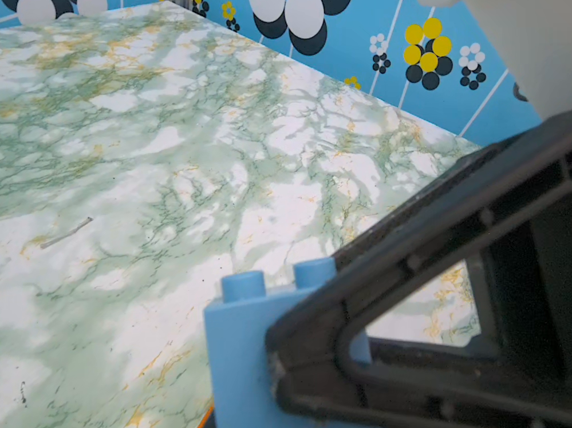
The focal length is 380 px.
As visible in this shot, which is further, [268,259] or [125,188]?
[125,188]

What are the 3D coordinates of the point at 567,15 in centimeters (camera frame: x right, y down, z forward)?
(6.3, -4.2, 8.3)

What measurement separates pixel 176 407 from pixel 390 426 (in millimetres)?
193

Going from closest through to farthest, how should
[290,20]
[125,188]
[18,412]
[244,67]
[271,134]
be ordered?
1. [18,412]
2. [125,188]
3. [271,134]
4. [244,67]
5. [290,20]

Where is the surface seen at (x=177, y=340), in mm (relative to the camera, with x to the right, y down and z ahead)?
(-71, 78, 258)

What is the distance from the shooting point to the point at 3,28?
1.822 ft

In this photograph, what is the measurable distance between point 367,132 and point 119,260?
1.176ft

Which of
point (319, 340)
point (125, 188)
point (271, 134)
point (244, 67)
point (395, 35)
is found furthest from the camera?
point (395, 35)

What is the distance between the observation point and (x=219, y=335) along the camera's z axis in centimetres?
7.5

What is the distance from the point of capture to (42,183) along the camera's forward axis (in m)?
0.332

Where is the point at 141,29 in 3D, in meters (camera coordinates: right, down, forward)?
(-0.229, -0.277, 0.611)

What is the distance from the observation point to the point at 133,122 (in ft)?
1.389

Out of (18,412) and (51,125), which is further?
(51,125)

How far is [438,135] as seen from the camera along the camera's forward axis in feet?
1.849

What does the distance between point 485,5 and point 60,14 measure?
70.4cm

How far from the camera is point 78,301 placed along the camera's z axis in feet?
0.862

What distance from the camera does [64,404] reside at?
0.219 metres

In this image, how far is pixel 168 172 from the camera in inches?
14.87

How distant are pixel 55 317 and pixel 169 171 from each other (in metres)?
0.165

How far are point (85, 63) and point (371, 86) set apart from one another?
459 mm

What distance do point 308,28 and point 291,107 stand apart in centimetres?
25.2
